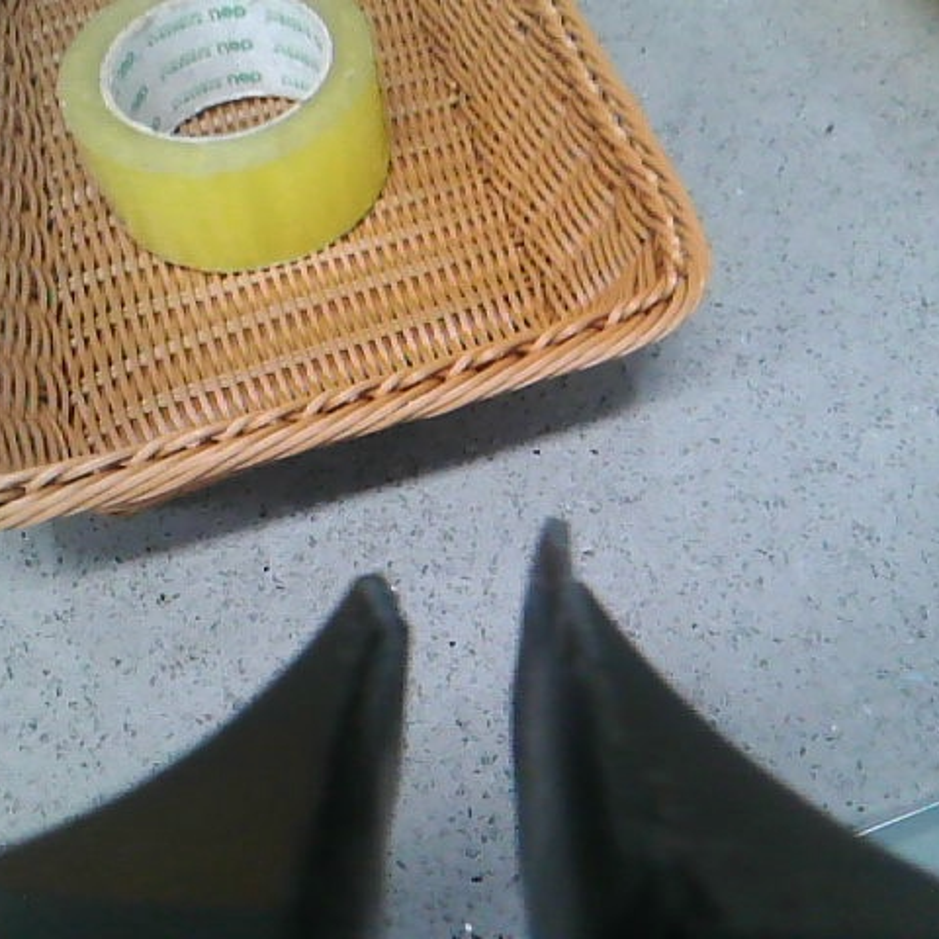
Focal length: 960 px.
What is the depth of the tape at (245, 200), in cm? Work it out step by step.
True span ≈ 10.8 cm
Edges: (73, 135), (386, 135)
Span in pixels = 386 − 73 = 313 px
Depth = focal length × true span / span in pixels = 960 × 10.8 / 313 = 33.1 cm
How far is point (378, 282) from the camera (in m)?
0.35
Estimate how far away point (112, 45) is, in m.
0.35
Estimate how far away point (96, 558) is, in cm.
31.5
